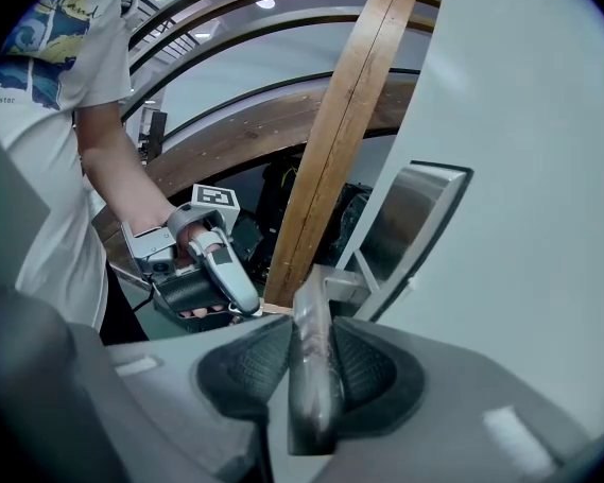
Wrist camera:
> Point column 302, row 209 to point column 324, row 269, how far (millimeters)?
Roughly 384 mm.
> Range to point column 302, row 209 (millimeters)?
Roughly 504 mm.
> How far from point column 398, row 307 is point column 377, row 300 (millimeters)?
Roughly 19 mm.
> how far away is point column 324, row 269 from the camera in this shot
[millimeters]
Roughly 142 mm.
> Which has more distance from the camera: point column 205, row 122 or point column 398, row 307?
Point column 205, row 122.
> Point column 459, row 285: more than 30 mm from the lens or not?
Yes.
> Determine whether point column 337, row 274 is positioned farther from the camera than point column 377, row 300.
Yes.
